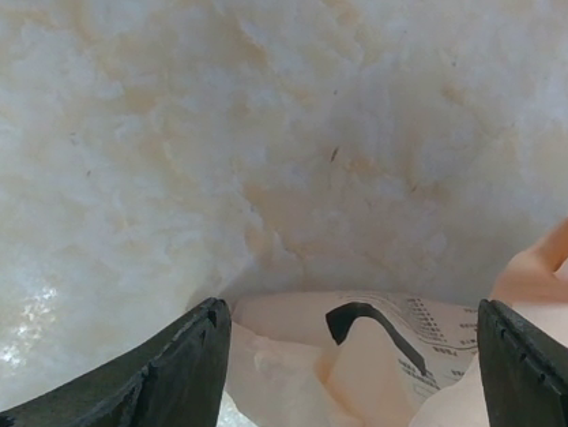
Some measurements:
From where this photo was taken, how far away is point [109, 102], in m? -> Somewhere near 0.302 meters.
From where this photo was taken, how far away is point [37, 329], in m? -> Somewhere near 0.310 meters.
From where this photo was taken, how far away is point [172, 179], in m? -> Somewhere near 0.315 meters.
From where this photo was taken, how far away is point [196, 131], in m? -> Somewhere near 0.314 meters.
